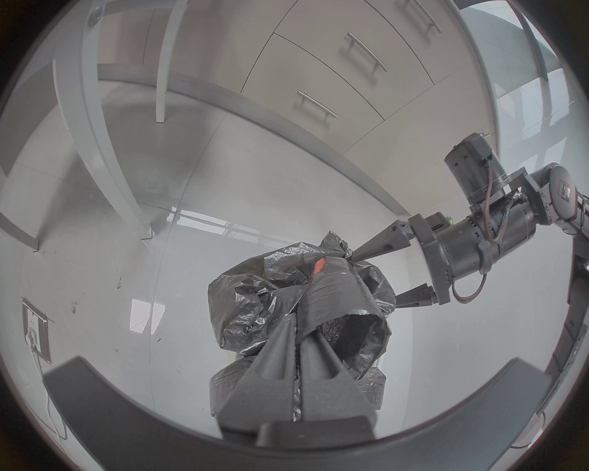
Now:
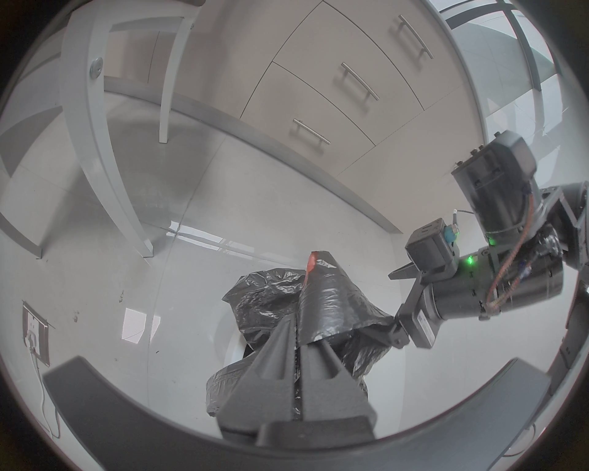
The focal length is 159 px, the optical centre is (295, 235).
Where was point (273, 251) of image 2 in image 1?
[279, 229]
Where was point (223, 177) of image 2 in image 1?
[225, 154]
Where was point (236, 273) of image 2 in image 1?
[240, 255]
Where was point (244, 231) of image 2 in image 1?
[248, 208]
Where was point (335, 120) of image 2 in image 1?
[341, 92]
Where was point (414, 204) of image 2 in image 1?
[423, 183]
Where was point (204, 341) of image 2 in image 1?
[208, 326]
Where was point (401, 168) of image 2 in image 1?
[410, 145]
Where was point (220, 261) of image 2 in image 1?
[223, 240]
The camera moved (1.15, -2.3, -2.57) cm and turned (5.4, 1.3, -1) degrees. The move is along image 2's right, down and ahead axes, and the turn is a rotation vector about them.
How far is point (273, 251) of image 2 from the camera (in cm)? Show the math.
In image 1: (279, 229)
Lens distortion: small
Corrected for the turn = (279, 229) rotated by (-5.4, -1.3, 1) degrees = (275, 244)
Shift in y = 244 - 251 = -7 px, too small to triangulate
Depth ≈ 49.4 cm
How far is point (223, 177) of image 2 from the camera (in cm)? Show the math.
In image 1: (225, 154)
Lens distortion: too large to triangulate
Depth ≈ 47.5 cm
